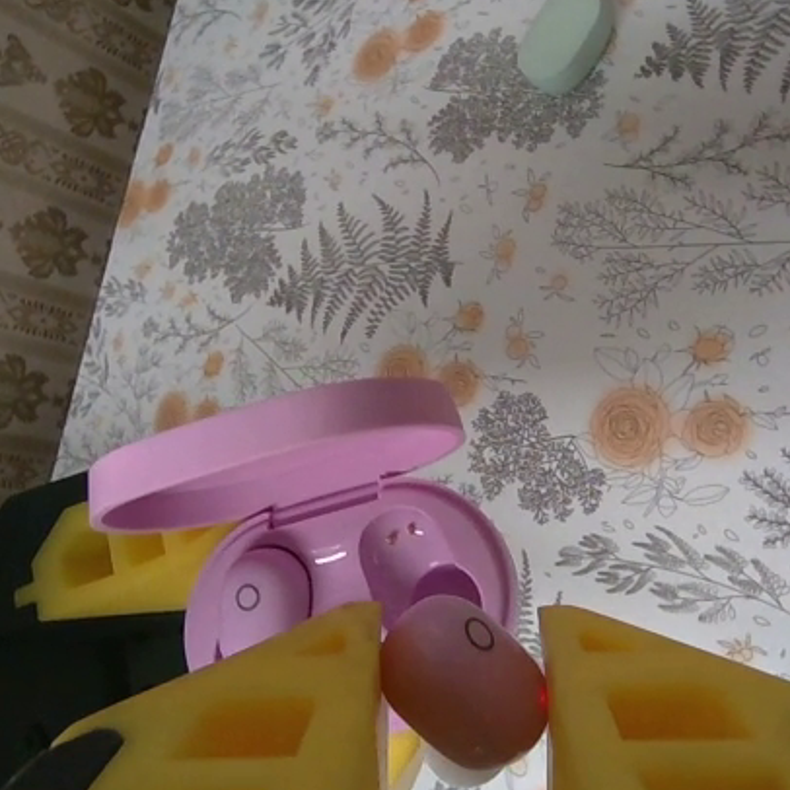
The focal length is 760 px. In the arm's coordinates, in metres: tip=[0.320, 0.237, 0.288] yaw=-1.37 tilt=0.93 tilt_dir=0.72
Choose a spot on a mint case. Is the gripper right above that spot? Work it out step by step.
Mint case: at (569, 37)
Going straight down, the gripper lands at: (462, 641)
Error right in the picture: about -0.077 m (as if seen from straight overhead; perspective puts the point's pixel right of the landing spot)
Error up in the picture: about 0.300 m
Picture right, in the arm's axes = (cos(yaw), sin(yaw)) = (cos(-1.37), sin(-1.37)) = (0.199, -0.980)
Picture up, in the arm's axes = (-sin(yaw), cos(yaw)) = (0.980, 0.199)
Move = error right * picture right + error up * picture up = -0.077 * (0.199, -0.980) + 0.300 * (0.980, 0.199) = (0.279, 0.135) m
Target = tip + move = (0.320, 0.237) + (0.279, 0.135) = (0.599, 0.372) m
Length of the move = sqrt(0.279^2 + 0.135^2) = 0.310 m
Lined up (within 0.02 m)? 0.310 >= 0.02, so no
